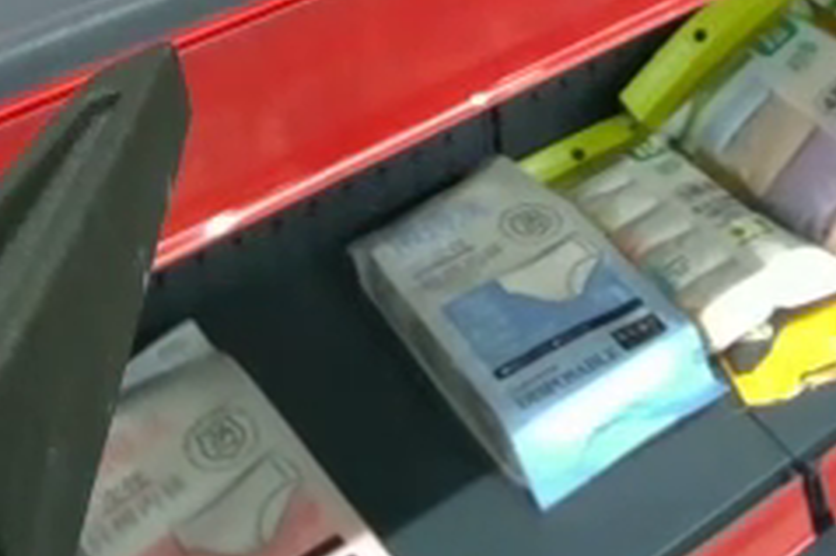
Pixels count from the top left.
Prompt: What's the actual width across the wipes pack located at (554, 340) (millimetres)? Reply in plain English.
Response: In reality, the wipes pack located at (554, 340) is 127 millimetres wide.

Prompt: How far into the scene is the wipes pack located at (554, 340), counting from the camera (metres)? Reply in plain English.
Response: The camera is separated from the wipes pack located at (554, 340) by 0.628 metres.

